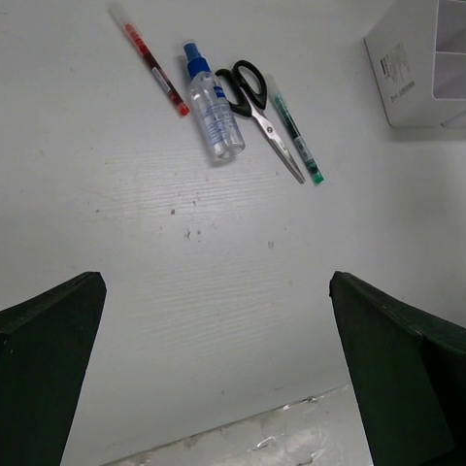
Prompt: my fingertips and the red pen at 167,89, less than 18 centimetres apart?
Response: no

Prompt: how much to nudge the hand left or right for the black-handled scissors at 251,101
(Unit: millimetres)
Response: right 30 millimetres

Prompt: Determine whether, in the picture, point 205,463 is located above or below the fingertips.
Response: below

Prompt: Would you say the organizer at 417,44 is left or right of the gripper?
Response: right

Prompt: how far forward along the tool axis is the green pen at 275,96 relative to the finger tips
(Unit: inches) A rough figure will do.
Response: 13 inches

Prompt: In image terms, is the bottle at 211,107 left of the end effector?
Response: yes

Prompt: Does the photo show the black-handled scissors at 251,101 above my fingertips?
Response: yes

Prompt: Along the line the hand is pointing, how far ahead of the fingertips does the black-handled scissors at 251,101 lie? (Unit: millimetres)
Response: 312 millimetres

